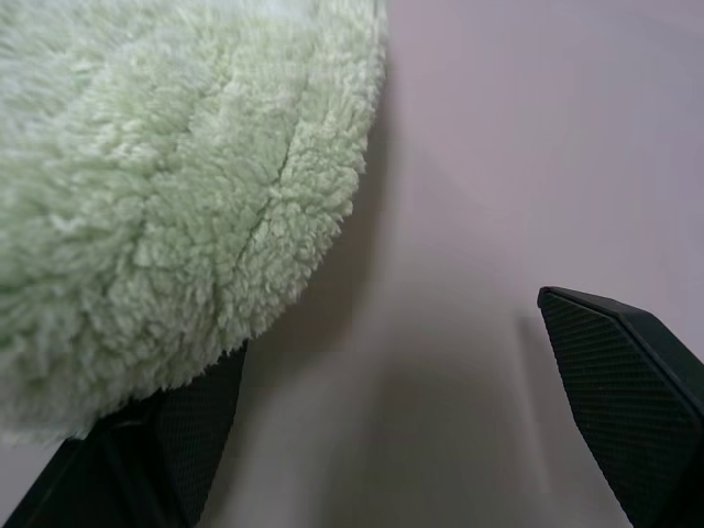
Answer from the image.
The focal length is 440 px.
Input: I'm trying to figure out if the towel at (165, 187) or point (451, 264) is closer to the camera. Which?
Output: the towel at (165, 187)
Input: I'm trying to figure out if point (414, 248) or point (263, 265) is closer to the camera. Which?
Output: point (263, 265)
Input: I'm trying to figure out if point (437, 347) or point (200, 365) is closer to the camera. Which?
Output: point (200, 365)
Input: What is the distance between point (200, 365) and the towel at (165, 187), measured point to point?
Output: 2.6 centimetres
Input: Depth of point (133, 36) from the viewer?
Output: 6.7 centimetres
Input: How far does the camera sit from point (20, 62)?
Output: 6.0 centimetres
Input: How far is point (20, 62) from point (451, 264)?
Output: 10.3 centimetres
